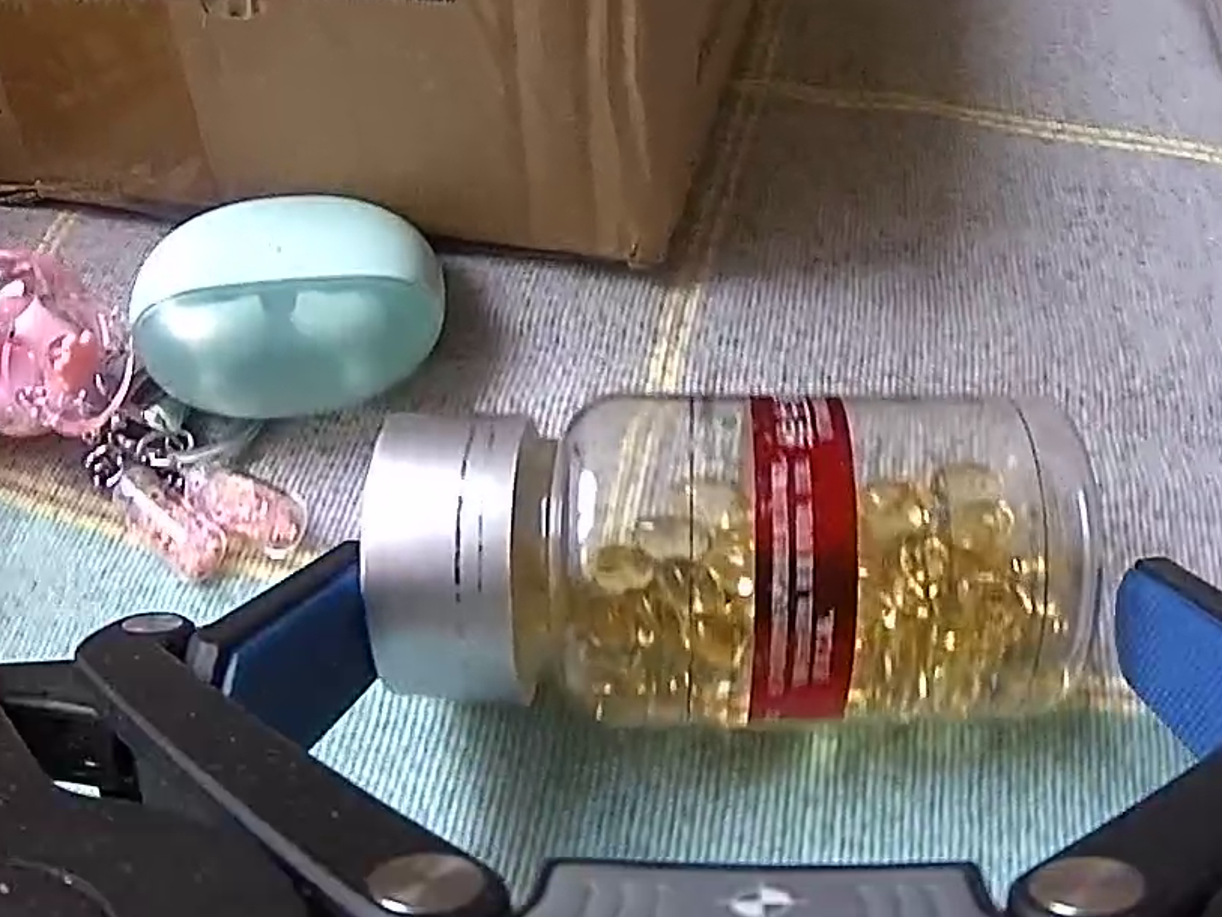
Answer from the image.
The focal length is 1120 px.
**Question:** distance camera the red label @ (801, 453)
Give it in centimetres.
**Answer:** About 12.6 cm.

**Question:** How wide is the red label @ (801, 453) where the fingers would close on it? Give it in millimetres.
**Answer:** About 11 mm.

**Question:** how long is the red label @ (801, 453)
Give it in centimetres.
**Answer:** About 3.7 cm.

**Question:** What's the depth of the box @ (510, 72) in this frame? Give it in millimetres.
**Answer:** About 186 mm.

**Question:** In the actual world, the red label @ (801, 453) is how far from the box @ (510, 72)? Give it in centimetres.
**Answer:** About 9.5 cm.

